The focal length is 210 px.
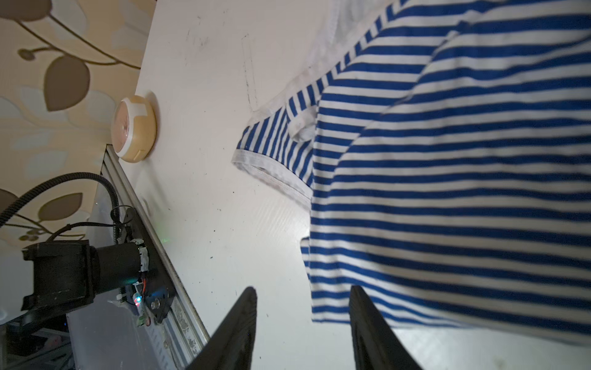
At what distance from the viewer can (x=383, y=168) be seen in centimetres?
14.2

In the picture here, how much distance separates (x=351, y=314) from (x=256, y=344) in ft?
0.591

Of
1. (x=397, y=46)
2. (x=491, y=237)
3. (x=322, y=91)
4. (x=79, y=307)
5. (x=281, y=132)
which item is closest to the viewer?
(x=491, y=237)

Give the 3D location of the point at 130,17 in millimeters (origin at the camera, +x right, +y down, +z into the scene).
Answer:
(-355, -315, 425)

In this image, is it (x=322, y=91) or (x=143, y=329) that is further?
(x=143, y=329)

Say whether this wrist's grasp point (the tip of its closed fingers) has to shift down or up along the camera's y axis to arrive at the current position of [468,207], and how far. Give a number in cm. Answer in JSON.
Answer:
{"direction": "up", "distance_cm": 3.6}

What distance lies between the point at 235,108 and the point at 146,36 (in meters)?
0.403

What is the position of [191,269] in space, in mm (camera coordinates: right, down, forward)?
(-156, 118, 292)

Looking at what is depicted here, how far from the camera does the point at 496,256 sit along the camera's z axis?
0.379 feet

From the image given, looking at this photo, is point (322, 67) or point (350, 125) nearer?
point (350, 125)

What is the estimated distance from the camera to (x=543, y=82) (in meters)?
0.109

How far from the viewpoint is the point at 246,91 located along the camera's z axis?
237mm

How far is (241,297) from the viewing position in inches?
3.23

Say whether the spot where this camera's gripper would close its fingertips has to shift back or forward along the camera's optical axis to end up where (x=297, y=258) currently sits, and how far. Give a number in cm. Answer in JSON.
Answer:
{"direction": "forward", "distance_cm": 9.8}

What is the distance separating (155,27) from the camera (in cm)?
38.6

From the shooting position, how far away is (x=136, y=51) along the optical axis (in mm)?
459

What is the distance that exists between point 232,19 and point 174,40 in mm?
155

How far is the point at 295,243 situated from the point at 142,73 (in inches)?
18.05

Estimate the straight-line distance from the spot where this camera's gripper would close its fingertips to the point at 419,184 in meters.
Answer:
0.099

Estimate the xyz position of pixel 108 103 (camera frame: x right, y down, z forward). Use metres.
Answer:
(-0.442, -0.165, 0.471)

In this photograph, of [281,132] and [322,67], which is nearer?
[322,67]

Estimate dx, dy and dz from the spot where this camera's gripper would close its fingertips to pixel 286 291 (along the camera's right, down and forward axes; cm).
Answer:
(-1.4, 4.9, 10.3)

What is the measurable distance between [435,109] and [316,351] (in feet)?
0.654

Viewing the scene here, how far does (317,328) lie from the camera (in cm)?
17.8

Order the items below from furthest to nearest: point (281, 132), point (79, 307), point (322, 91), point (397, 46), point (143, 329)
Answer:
point (143, 329) → point (79, 307) → point (281, 132) → point (322, 91) → point (397, 46)

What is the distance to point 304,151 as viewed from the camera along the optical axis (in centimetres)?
18.5

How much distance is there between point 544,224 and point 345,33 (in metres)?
0.174
